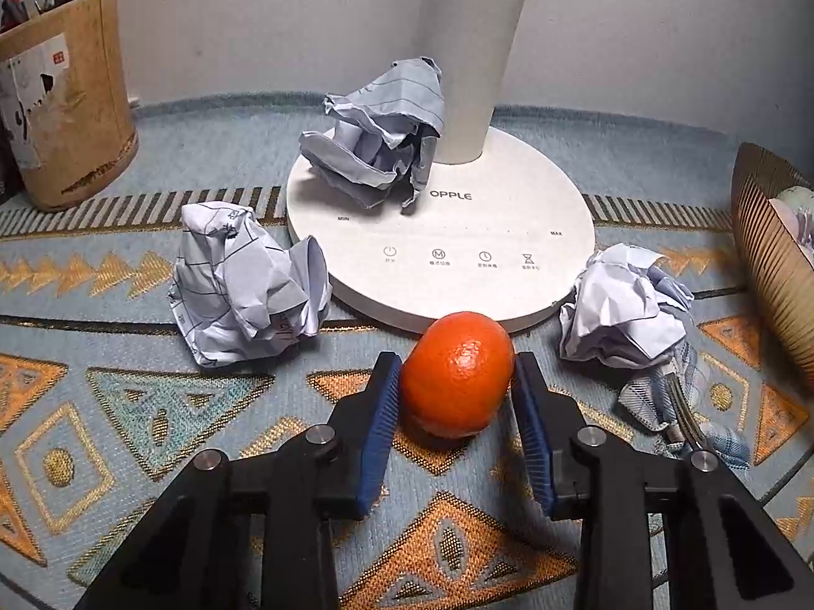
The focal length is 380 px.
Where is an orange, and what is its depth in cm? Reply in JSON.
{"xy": [456, 375], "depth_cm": 10.3}
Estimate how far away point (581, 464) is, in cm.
7.1
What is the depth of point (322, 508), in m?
0.061
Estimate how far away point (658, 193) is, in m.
0.277
